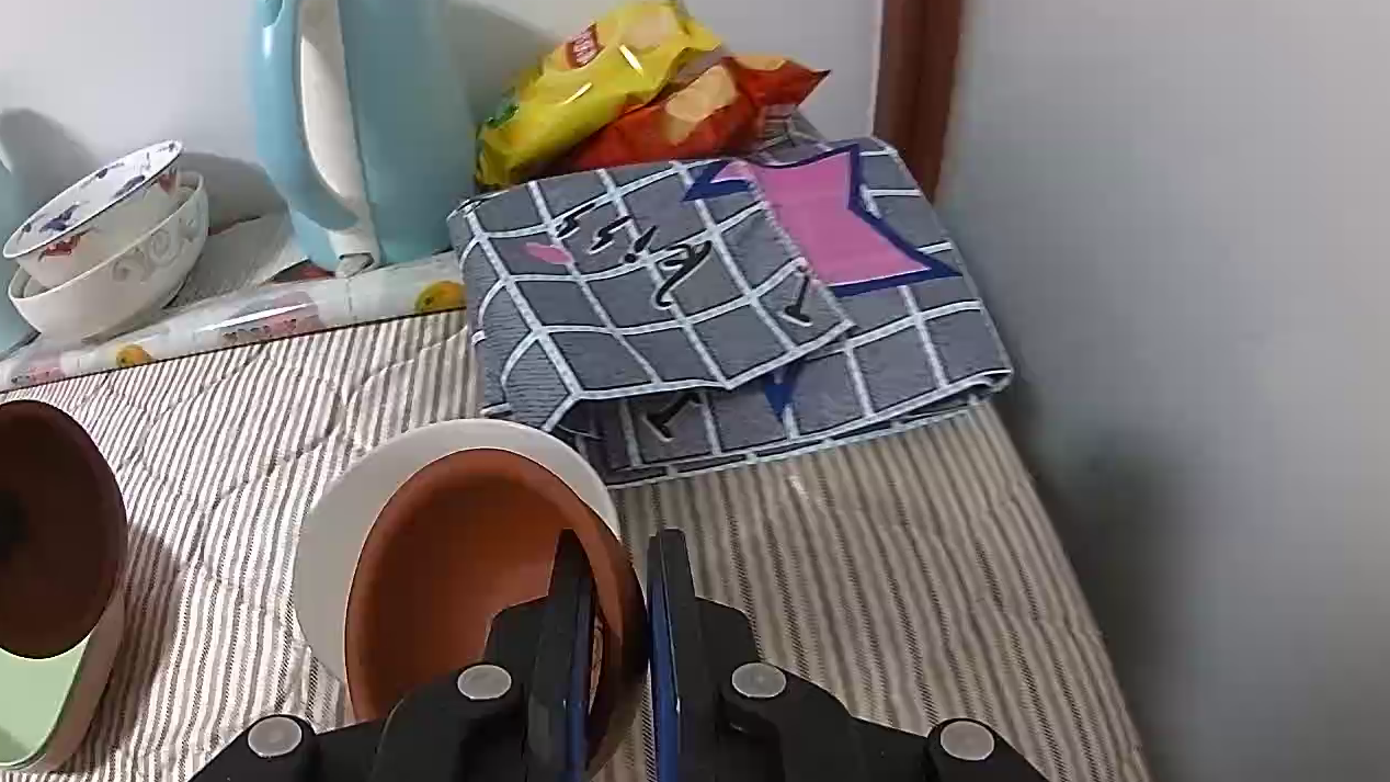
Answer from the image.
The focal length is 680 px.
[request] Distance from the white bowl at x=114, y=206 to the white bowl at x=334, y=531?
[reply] 0.323 meters
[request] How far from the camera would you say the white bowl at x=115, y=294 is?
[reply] 0.375 meters
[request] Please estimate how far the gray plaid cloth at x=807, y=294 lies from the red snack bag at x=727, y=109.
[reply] 0.118 meters
